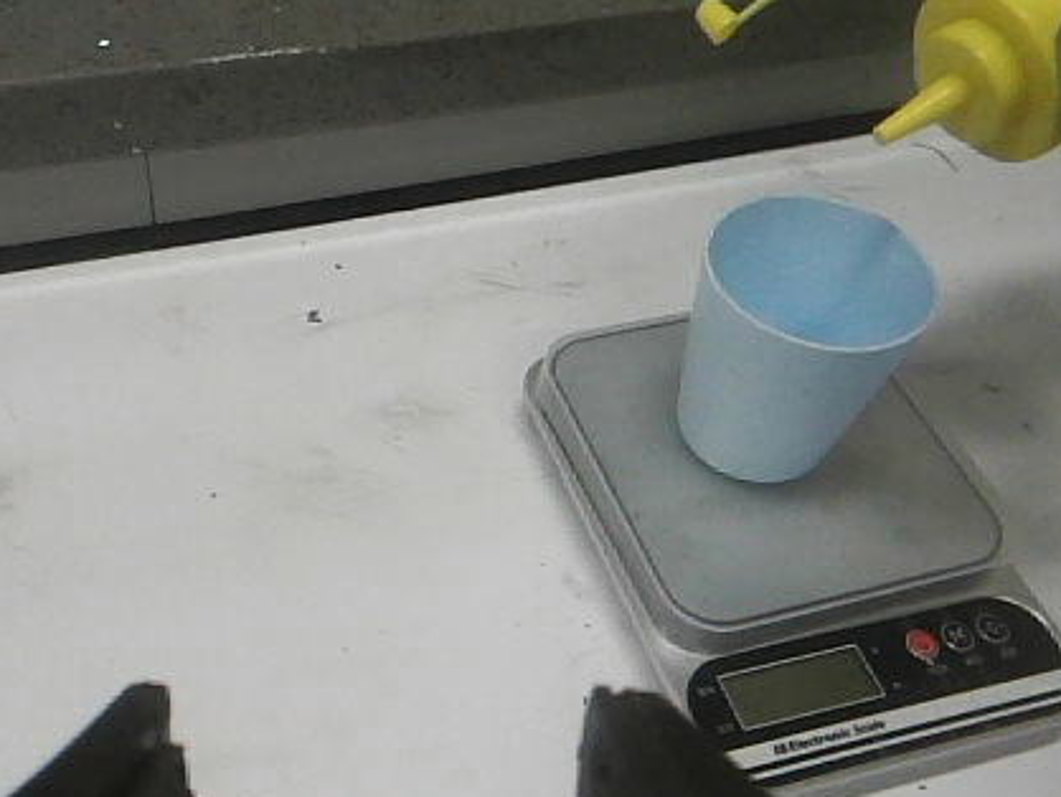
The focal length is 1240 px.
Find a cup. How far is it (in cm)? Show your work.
Pixel: (813, 303)
Opposite edges: (777, 481), (836, 201)
Size in the image = sqrt((836 - 777)**2 + (481 - 201)**2) = 286 px
Real size ~ 9.9 cm
Depth = focal length * real size / size in the image = 1240 * 9.9 / 286 = 42.9 cm
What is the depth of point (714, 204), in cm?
61.9
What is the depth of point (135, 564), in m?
0.46
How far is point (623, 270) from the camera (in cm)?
58.4
